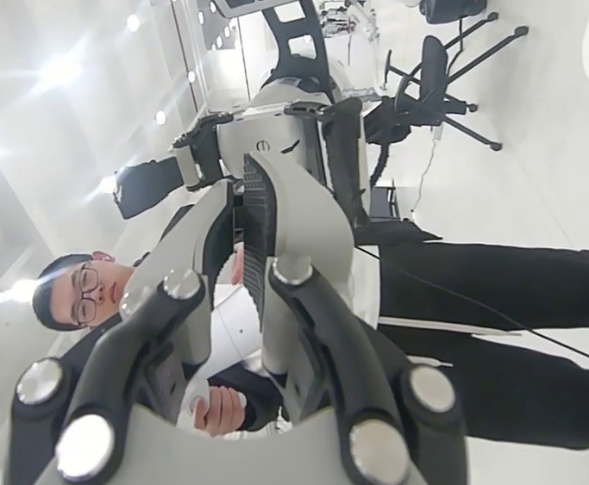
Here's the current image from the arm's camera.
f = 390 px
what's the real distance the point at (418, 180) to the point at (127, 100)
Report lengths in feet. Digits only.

13.0

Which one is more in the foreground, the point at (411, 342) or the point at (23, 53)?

point at (411, 342)

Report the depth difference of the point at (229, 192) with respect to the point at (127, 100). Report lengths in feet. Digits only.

-15.8

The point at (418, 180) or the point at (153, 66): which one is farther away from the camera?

point at (153, 66)

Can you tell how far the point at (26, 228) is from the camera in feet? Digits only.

12.9

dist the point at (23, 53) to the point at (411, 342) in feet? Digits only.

15.7

